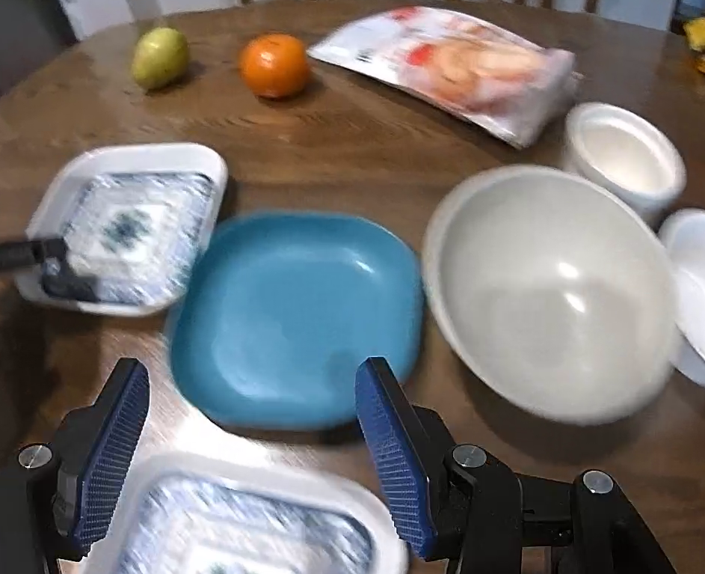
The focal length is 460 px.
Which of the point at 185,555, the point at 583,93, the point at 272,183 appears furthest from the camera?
the point at 583,93

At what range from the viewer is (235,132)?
0.362m

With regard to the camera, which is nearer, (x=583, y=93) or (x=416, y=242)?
(x=416, y=242)

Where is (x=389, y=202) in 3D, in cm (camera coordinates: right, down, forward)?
(2.7, -5.7, 31.5)

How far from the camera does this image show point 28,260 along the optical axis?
20.0cm

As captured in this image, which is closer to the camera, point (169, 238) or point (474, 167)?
point (169, 238)

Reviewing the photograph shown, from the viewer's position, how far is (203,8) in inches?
48.71

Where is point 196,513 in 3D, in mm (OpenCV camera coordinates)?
(-72, 116, 203)

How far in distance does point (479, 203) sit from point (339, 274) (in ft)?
0.301

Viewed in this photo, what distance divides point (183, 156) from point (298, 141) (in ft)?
0.302

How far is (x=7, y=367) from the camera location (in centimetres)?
24.5

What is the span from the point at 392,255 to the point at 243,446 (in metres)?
0.134

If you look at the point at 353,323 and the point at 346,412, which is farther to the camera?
the point at 353,323

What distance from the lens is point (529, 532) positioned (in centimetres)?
7.7

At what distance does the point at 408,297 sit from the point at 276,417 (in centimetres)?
9.3

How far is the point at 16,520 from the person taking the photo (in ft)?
0.178

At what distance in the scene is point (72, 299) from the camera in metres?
0.266

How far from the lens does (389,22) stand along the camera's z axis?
42.3 centimetres

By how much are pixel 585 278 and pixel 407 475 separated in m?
0.215

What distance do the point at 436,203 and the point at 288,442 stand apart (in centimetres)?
18.4

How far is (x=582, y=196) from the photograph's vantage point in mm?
244

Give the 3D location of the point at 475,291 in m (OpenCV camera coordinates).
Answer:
(0.070, 0.003, 0.253)

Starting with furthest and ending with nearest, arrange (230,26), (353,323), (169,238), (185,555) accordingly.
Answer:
(230,26)
(169,238)
(353,323)
(185,555)
